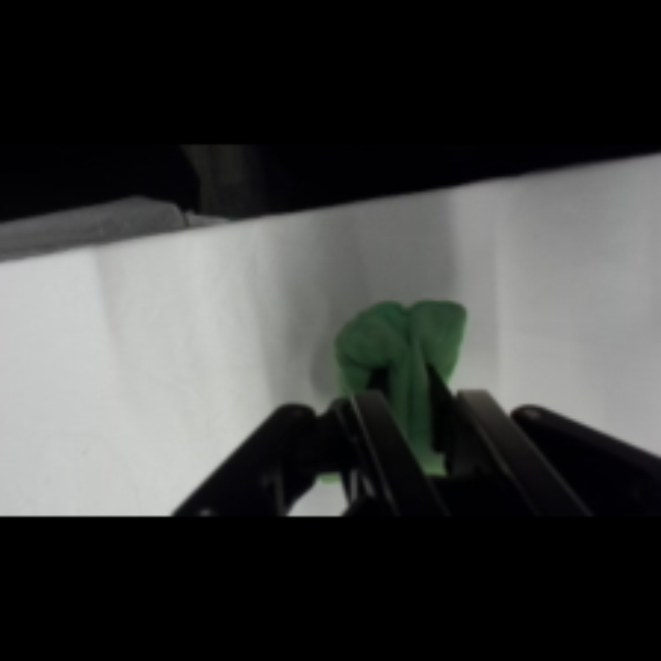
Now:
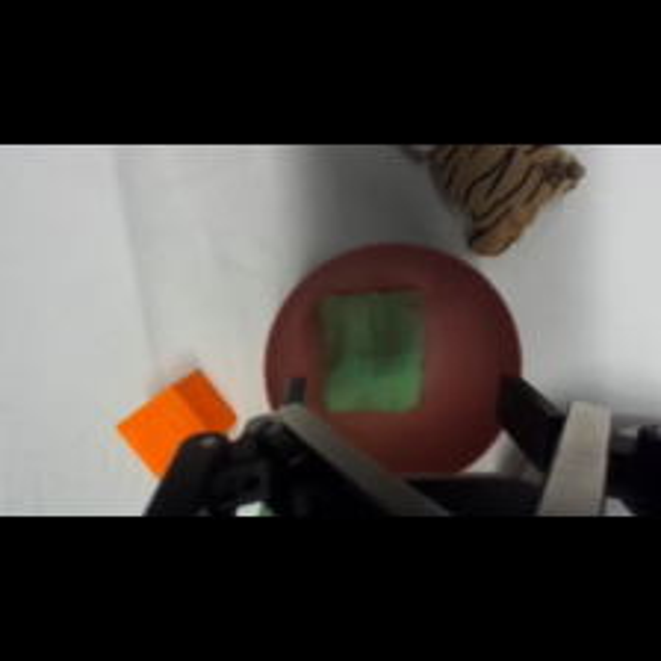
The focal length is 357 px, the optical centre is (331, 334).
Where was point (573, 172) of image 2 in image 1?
out of view
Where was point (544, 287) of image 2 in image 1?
out of view
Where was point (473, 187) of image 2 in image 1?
out of view
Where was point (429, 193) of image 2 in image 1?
out of view
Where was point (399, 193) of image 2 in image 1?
out of view
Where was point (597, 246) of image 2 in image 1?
out of view
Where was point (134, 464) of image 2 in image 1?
out of view
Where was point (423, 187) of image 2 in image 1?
out of view
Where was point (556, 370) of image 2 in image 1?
out of view
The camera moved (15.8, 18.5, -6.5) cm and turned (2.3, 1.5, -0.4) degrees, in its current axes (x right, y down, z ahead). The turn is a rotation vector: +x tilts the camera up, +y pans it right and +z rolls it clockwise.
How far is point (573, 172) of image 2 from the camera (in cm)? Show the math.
Match in image 1: out of view, so can't triangulate
Depth ≈ 19.9 cm
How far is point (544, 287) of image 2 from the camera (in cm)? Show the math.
Match in image 1: out of view, so can't triangulate
Depth ≈ 28.7 cm
